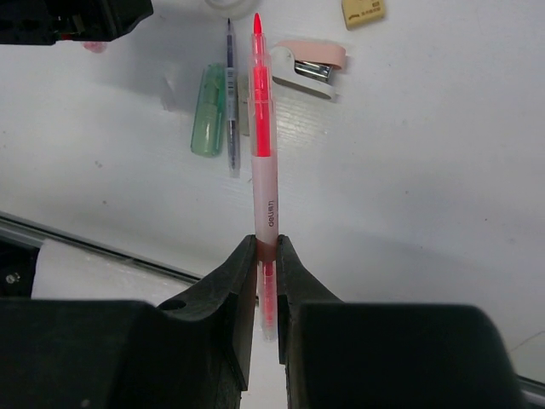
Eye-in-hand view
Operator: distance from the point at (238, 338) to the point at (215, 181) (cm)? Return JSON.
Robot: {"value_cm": 25.1}
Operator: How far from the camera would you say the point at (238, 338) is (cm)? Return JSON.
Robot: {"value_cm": 9.1}
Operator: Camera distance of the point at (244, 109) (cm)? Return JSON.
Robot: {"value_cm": 30.6}
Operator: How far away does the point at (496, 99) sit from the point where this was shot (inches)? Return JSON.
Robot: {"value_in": 11.1}
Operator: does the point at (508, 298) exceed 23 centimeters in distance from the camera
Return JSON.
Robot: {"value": true}
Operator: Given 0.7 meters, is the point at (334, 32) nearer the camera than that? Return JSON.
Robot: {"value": true}
